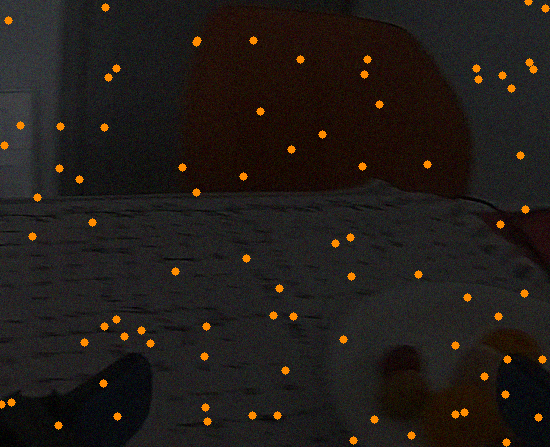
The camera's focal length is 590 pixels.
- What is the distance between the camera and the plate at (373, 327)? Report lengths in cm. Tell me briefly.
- Approximately 33.0 cm.
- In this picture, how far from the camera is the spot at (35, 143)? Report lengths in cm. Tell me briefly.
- The depth is 161.9 cm.
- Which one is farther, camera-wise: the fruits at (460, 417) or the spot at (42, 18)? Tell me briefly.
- The spot at (42, 18) is more distant.
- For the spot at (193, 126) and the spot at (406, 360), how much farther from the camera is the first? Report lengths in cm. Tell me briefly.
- About 38.3 cm further away.
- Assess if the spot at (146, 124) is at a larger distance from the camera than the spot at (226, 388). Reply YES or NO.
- YES
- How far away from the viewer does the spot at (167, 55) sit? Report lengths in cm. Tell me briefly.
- 165.7 cm.
